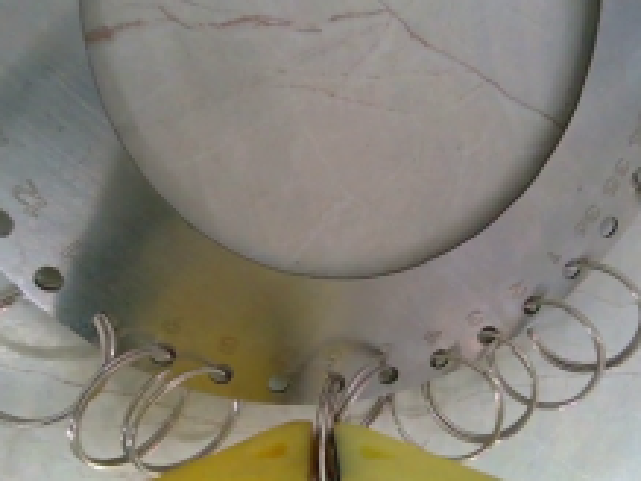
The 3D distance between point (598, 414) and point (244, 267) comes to 10 centimetres.
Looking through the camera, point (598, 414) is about 13 centimetres away.
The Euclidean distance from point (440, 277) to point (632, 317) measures 6 centimetres.
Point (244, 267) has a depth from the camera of 9 centimetres.
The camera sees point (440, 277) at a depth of 10 centimetres.
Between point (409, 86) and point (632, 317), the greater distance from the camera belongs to point (632, 317).
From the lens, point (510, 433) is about 11 centimetres away.
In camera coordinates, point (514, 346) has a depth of 11 centimetres.
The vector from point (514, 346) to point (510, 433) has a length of 2 centimetres.
